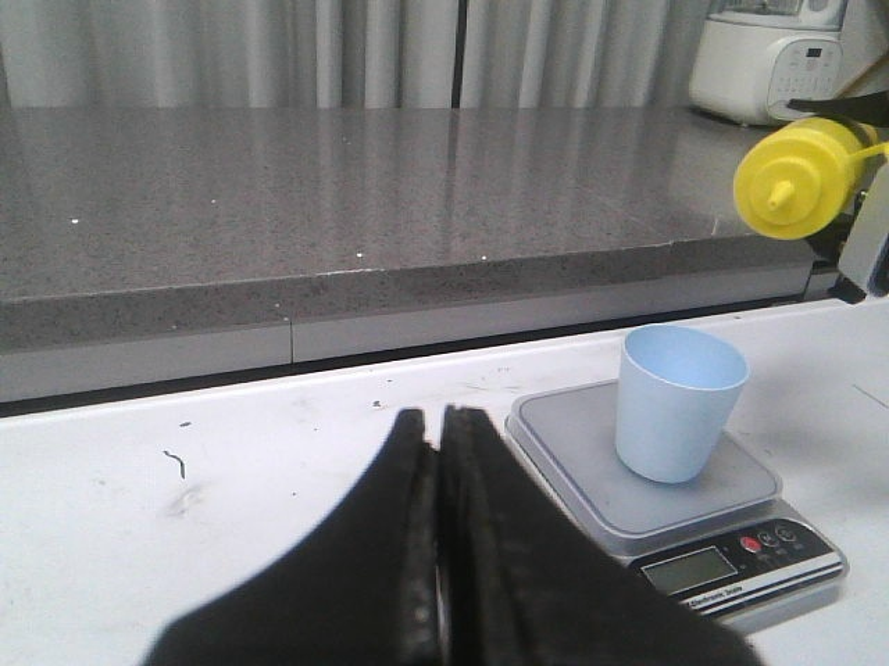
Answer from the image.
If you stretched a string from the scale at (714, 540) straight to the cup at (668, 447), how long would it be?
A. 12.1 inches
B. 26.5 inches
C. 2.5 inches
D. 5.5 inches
C
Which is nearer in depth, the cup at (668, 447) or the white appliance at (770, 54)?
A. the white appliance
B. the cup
B
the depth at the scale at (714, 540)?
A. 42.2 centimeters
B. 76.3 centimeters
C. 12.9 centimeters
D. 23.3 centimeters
A
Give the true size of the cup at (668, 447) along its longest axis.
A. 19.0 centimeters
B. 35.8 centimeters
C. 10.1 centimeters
C
